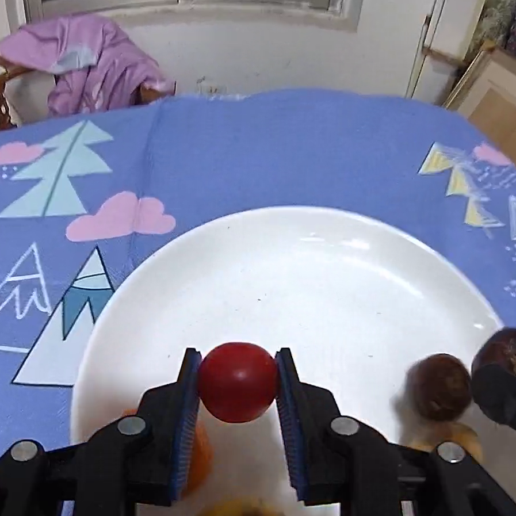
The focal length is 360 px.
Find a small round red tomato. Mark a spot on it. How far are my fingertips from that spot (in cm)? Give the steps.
Where the fingertips would meet: pixel (235, 365), depth: about 13.1 cm
Small round red tomato: pixel (237, 380), depth: about 11.2 cm
Ahead = object depth - fingertip depth = 11.2 - 13.1 = -1.9 cm
Right of the fingertips: about 0.1 cm
Down from the fingertips: about 0.0 cm
Distance = sqrt(ahead^2 + right^2 + down^2) = sqrt((-1.9)^2 + 0.1^2 + 0.0^2) = 1.9 cm
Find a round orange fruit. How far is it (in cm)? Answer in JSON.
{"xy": [203, 453], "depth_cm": 13.4}
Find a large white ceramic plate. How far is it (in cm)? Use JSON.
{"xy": [333, 262], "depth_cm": 23.2}
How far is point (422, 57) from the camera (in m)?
1.054
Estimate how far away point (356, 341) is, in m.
0.208
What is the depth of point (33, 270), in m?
0.232
